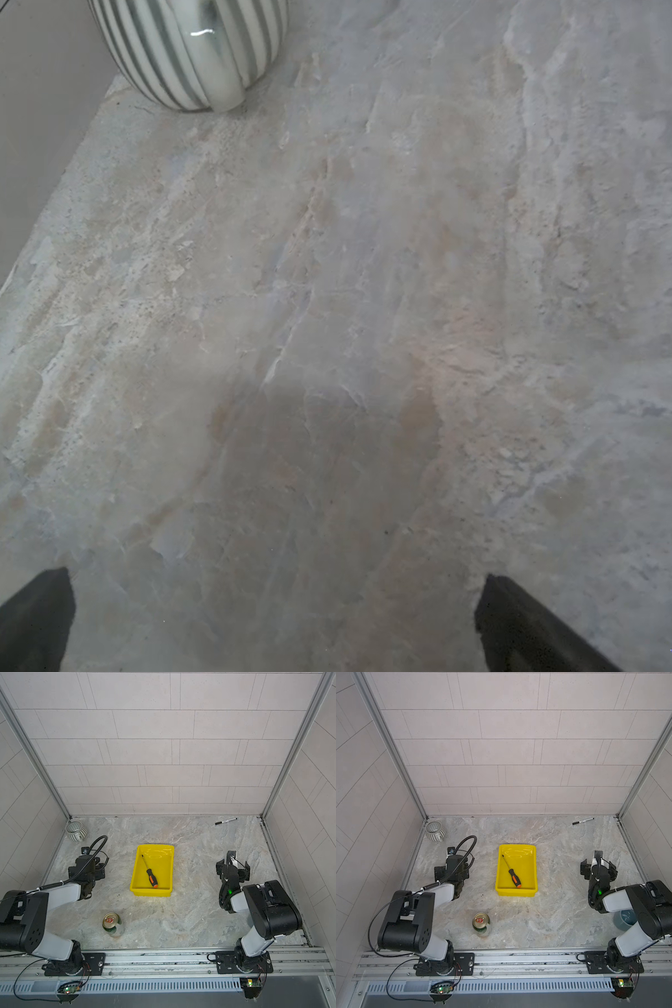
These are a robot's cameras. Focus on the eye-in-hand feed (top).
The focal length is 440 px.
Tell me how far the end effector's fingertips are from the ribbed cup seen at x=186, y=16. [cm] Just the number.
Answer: 18.9
